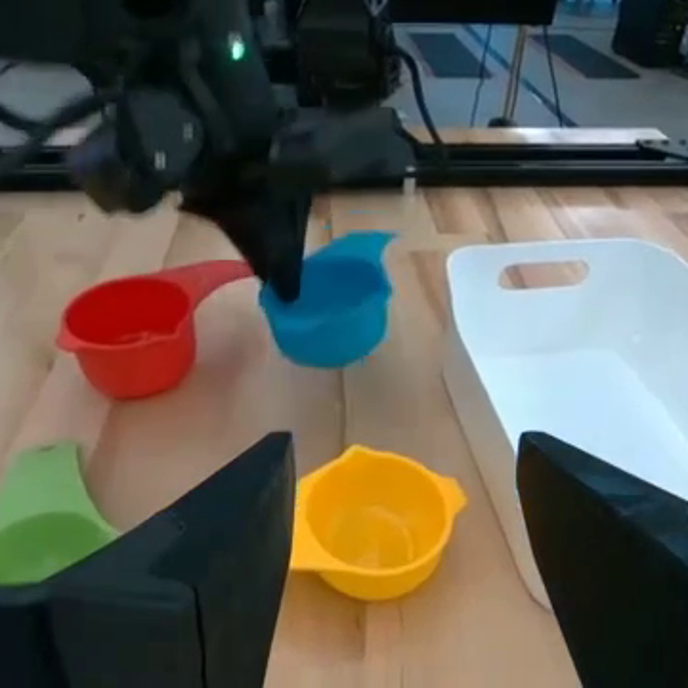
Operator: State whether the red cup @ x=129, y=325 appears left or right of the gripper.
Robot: That's left.
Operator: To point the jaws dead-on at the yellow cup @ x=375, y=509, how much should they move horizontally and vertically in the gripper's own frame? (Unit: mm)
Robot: It's 1 mm left and 123 mm down in the gripper's frame.
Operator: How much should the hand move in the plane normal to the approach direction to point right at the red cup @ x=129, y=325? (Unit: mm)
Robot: The in-plane displacement from the gripper axis to the red cup @ x=129, y=325 amounts to 159 mm left and 71 mm down.
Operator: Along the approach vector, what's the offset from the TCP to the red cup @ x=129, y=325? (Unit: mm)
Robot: Around 286 mm to go.
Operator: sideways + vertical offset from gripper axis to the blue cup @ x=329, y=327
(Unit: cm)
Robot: To line the gripper up with the blue cup @ x=329, y=327 in its own frame, it should move 2.5 cm left and 5.1 cm down.
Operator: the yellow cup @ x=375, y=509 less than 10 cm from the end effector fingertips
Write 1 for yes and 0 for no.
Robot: 0
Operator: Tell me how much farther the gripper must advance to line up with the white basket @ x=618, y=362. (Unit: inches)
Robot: The white basket @ x=618, y=362 is 11.3 in ahead.
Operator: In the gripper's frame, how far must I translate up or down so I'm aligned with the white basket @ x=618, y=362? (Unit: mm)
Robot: Move 96 mm down.
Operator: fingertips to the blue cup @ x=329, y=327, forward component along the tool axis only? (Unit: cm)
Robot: About 22.3 cm along the axis.
